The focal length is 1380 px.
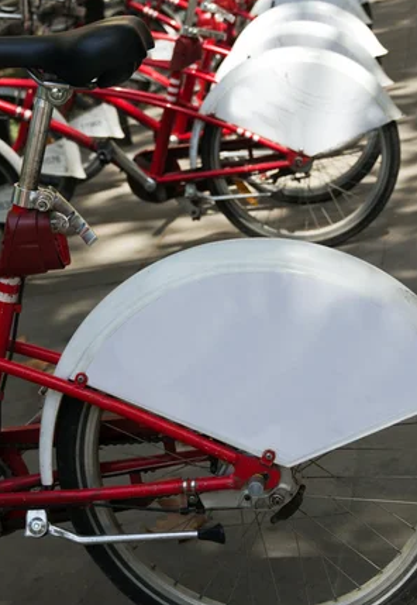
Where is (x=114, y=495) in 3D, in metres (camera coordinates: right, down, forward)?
(-0.21, 0.43, 3.10)

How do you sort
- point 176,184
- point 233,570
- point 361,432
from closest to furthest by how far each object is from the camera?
point 361,432
point 233,570
point 176,184

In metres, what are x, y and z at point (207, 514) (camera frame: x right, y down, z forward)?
(0.00, 0.52, 3.41)

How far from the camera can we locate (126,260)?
6.36 metres

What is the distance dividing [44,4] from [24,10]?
2.58 feet

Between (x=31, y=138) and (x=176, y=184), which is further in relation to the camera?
(x=176, y=184)

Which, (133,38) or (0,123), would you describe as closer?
(133,38)

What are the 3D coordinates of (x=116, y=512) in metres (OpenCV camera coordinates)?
(-0.22, 0.49, 3.23)

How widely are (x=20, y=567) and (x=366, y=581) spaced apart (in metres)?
1.01

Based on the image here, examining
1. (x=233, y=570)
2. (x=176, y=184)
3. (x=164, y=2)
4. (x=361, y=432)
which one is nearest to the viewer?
(x=361, y=432)

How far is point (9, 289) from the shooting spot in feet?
10.3

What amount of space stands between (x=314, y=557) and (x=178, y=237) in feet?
10.4

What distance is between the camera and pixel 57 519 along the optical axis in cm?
322

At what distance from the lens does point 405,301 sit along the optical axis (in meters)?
3.02

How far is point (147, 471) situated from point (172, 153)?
3137 mm

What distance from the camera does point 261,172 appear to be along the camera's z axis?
5.94 meters

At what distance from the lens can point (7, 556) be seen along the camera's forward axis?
3.87 m

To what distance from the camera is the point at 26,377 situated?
305 cm

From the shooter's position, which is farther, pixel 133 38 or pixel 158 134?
pixel 158 134

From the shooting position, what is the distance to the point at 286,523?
12.2ft

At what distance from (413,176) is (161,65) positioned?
4.81ft

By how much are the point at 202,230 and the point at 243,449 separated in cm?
359

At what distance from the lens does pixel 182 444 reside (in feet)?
10.4
